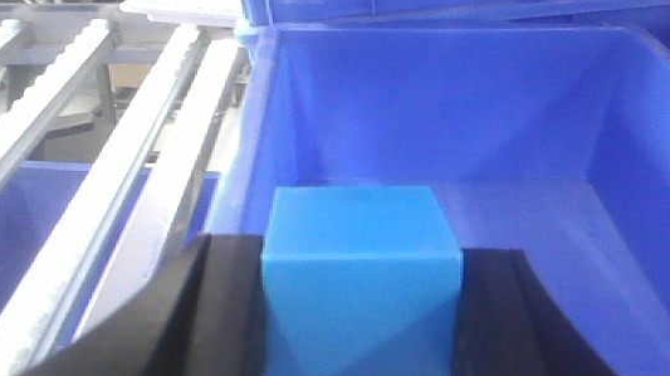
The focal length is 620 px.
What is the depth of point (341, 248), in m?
0.106
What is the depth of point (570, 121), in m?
0.615
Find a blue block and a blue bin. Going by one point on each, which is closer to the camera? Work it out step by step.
Blue block: at (358, 306), depth ≈ 10.8 cm
Blue bin: at (560, 128), depth ≈ 61.9 cm
Compare the depths: 10.8 < 61.9
Answer: blue block
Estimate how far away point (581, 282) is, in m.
0.531
